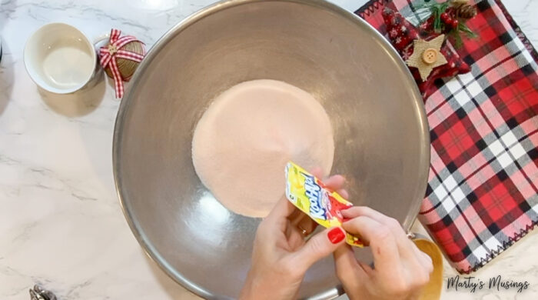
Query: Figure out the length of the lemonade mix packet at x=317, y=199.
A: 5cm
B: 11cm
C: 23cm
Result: B
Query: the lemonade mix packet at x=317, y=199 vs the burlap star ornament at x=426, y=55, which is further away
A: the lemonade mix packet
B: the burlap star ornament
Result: B
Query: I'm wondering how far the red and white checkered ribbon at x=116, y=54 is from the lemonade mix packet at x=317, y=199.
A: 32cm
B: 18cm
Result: A
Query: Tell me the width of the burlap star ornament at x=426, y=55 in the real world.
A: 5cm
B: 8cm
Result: A
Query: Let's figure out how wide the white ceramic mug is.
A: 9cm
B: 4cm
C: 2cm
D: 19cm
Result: A
